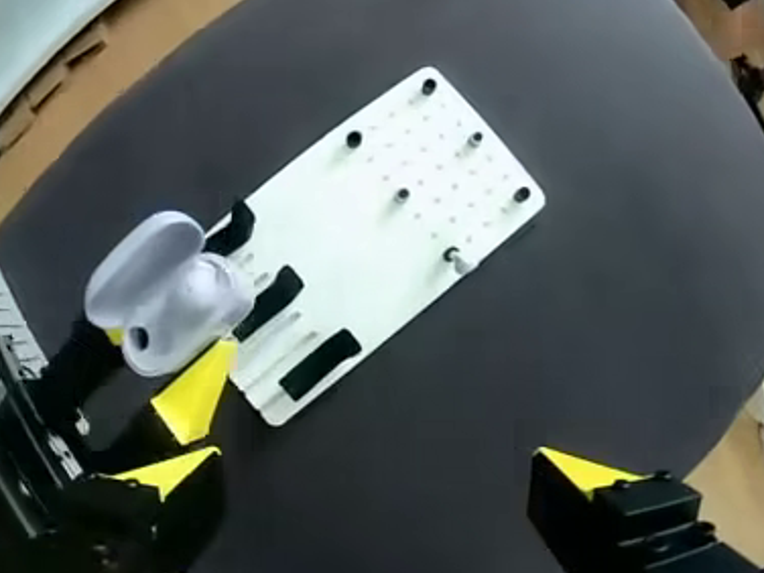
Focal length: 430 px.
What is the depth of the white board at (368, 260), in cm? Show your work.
Physical size ≈ 15.9 cm
Opposite edges: (294, 161), (414, 320)
Size in the image = √((414 − 294)² + (320 − 161)²) = 199 px
Depth = focal length × physical size ÷ size in the image = 430 × 15.9 ÷ 199 = 34.4 cm
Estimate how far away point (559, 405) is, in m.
0.353
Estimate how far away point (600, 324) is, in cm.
35.4
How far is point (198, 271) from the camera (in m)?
0.123
